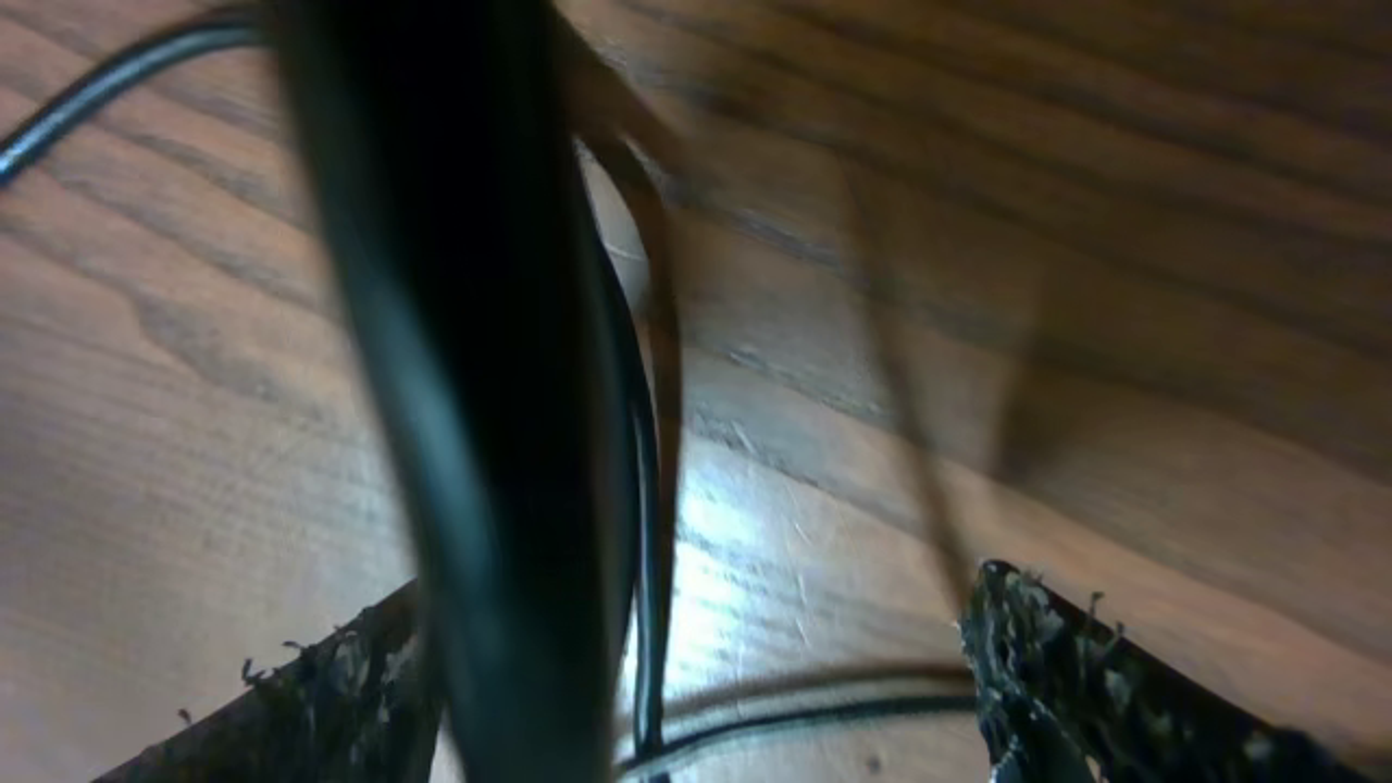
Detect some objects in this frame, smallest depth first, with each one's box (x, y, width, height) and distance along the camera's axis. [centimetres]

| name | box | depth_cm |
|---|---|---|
| black cable | [0, 4, 261, 183] | 10.5 |
| black cable | [602, 265, 68, 488] | 12.9 |
| black cable | [616, 696, 361, 80] | 14.2 |

